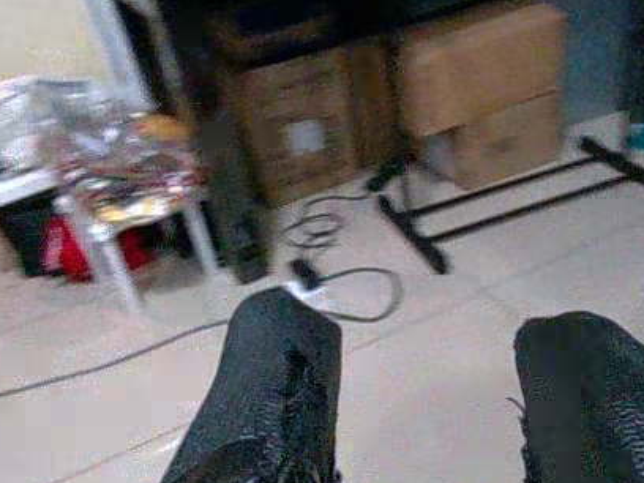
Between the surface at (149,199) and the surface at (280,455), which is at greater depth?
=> My answer is the surface at (149,199).
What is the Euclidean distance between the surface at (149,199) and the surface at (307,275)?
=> 1.2 feet or so.
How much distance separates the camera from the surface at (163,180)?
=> 4.5 feet from the camera.
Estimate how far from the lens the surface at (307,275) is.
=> Close to 4.6 feet.
